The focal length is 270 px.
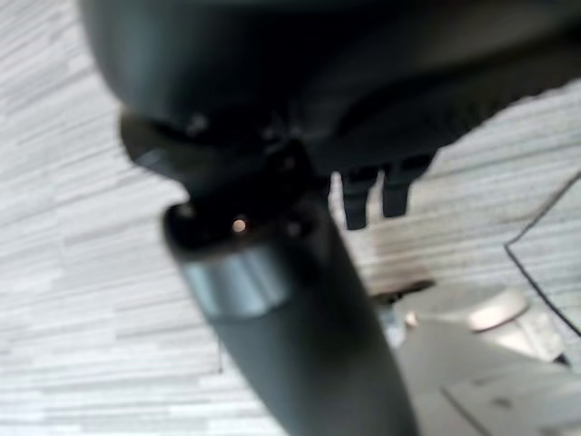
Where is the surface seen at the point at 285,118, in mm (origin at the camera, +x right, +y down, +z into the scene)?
(-1, -24, 61)

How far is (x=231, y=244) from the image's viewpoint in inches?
2.31

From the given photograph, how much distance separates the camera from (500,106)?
0.219 ft

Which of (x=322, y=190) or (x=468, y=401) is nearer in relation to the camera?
(x=322, y=190)

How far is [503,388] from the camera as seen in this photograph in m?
0.135

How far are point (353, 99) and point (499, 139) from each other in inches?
25.98

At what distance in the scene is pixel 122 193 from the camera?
715 mm

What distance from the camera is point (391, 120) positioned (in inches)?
2.71

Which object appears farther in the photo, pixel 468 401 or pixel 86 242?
pixel 86 242

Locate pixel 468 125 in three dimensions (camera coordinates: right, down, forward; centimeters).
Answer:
(4.6, -2.6, 7.0)

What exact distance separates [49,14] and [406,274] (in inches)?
46.85

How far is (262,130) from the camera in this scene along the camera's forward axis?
6.0 cm

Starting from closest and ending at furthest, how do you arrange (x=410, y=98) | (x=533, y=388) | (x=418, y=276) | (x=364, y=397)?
(x=410, y=98)
(x=364, y=397)
(x=533, y=388)
(x=418, y=276)

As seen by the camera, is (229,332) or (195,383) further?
(195,383)

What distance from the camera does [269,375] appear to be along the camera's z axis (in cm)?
8.1

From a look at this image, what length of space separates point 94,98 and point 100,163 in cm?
18.0

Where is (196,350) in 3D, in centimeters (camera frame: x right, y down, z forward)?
(-23.3, 30.5, 68.2)

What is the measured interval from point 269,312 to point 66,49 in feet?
3.474

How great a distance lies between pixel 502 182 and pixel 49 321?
45.84 inches

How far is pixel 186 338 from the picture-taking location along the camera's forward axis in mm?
686

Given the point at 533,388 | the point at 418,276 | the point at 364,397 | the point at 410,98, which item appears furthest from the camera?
the point at 418,276

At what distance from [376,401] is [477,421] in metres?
0.062

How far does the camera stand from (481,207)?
0.566 m
